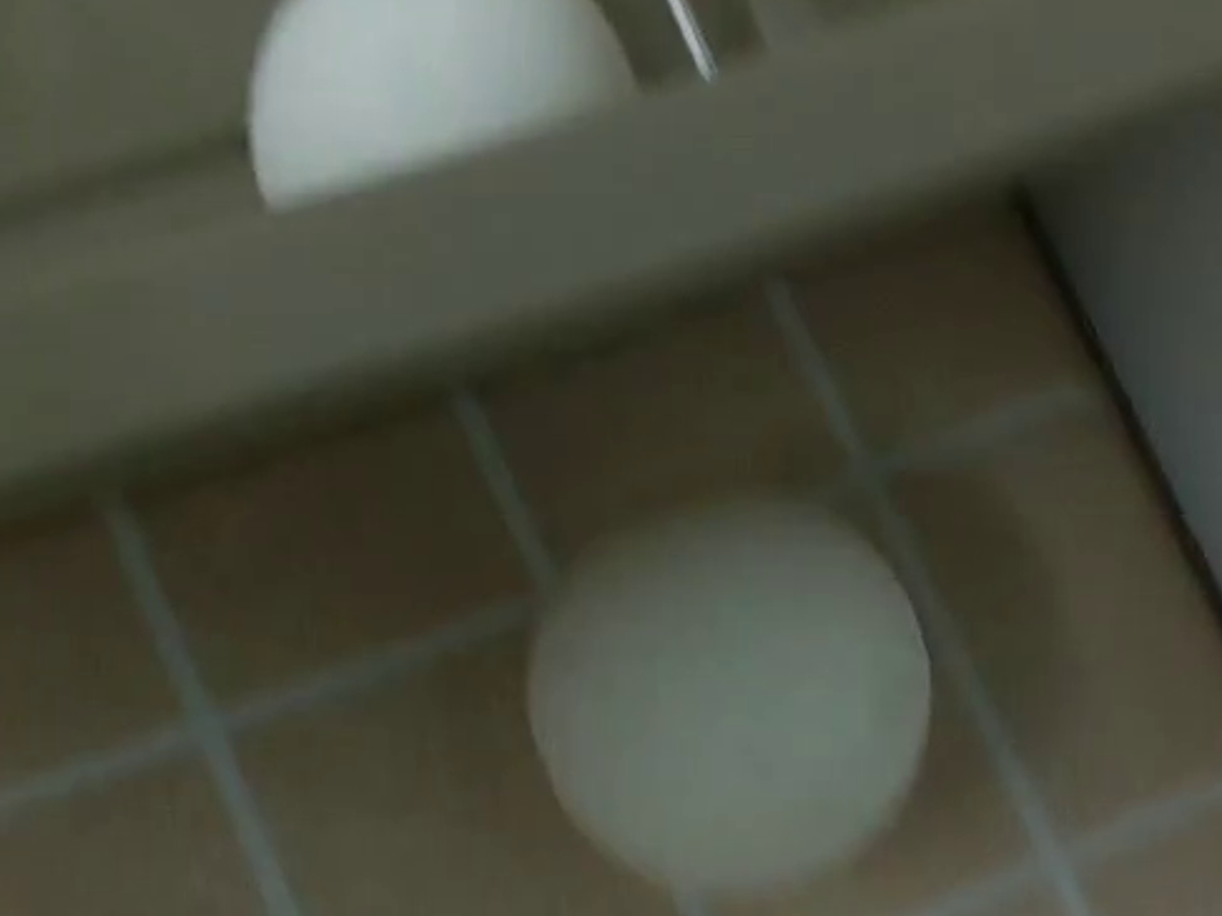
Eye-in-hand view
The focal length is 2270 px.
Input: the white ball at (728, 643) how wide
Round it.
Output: About 0.04 metres
